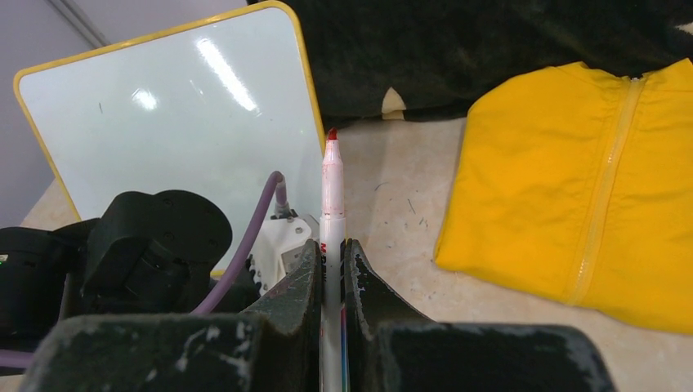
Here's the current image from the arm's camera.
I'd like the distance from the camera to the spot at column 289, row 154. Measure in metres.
0.369 m
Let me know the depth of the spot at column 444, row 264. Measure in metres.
0.377 m
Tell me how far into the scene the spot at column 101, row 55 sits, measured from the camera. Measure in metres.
0.368 m
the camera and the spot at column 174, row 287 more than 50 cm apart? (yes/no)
no
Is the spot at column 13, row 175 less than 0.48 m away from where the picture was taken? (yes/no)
no
